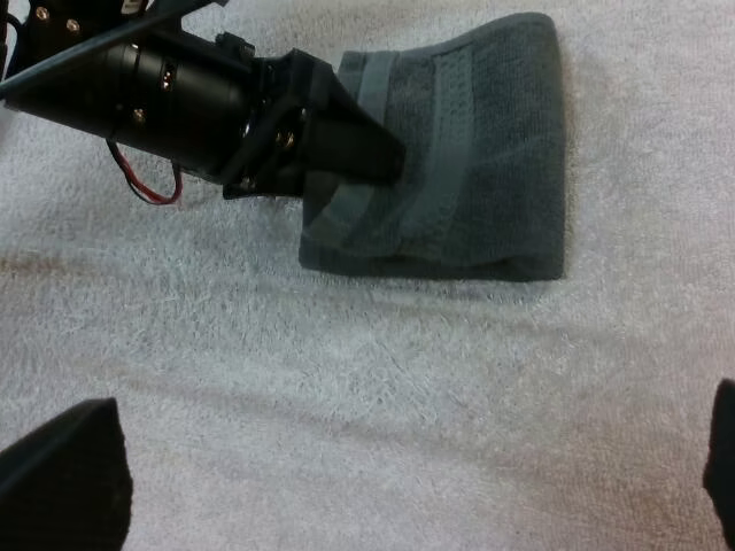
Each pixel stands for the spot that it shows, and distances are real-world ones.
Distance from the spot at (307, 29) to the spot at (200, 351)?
9.1 inches
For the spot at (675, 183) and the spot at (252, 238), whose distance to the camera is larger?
the spot at (252, 238)
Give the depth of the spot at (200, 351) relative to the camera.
16.9 inches
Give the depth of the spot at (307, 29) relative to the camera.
18.9 inches
